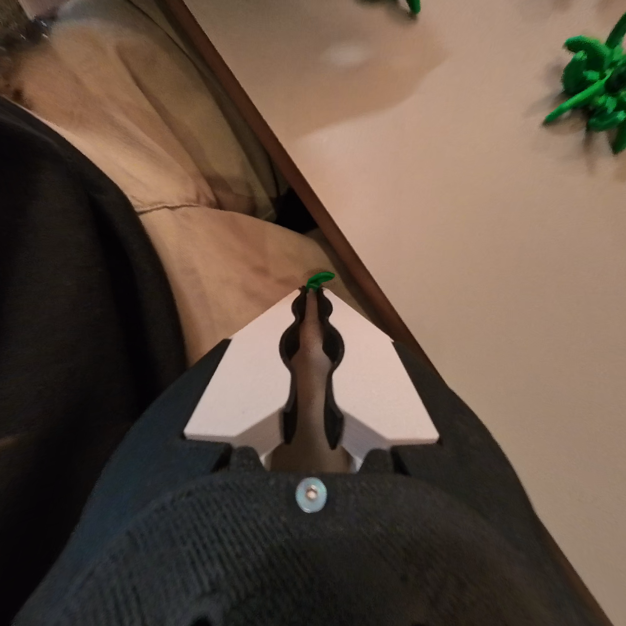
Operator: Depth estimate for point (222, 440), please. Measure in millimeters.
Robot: Around 63 millimeters
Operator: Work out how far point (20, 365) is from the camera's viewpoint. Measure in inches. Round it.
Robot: Around 3 inches
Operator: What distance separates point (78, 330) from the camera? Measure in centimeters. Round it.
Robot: Around 8 centimeters
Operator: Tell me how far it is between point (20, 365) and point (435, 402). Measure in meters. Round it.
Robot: Around 0.11 meters
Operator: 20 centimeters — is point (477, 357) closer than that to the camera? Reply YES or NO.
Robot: YES
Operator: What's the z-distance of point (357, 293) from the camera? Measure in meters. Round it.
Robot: Around 0.13 meters
